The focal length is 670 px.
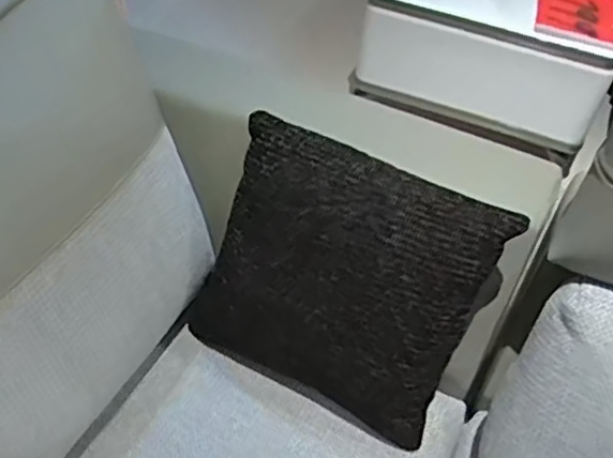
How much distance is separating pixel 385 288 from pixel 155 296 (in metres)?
0.34

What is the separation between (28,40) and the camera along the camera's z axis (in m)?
0.83

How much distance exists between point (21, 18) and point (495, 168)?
889 millimetres

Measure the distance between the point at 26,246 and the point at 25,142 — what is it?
0.12 meters

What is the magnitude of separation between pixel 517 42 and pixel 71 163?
2272 millimetres

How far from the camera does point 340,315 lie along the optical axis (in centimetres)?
96.0

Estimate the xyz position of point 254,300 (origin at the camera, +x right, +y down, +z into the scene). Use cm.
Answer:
(-7.7, 10.6, 100.1)

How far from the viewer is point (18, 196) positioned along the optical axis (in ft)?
2.64

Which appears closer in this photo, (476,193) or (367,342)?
(367,342)

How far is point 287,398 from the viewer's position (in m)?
1.10

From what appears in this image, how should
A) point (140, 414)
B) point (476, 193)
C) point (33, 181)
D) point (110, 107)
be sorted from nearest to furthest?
point (33, 181)
point (110, 107)
point (140, 414)
point (476, 193)

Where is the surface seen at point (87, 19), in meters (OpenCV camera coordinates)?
(-0.294, -0.281, 0.903)

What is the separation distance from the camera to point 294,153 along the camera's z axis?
98.1 cm

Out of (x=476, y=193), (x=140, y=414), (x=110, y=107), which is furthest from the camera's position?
(x=476, y=193)

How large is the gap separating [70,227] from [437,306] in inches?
19.92

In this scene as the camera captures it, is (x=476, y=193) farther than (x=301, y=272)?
Yes

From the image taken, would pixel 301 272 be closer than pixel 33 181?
No

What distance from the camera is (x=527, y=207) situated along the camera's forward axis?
4.360 feet

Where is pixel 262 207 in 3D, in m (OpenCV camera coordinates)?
(-0.067, -0.033, 1.012)

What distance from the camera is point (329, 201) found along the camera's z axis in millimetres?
961

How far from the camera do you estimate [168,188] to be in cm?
103.4

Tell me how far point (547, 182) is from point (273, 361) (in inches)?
22.56

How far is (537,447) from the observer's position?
0.90 metres
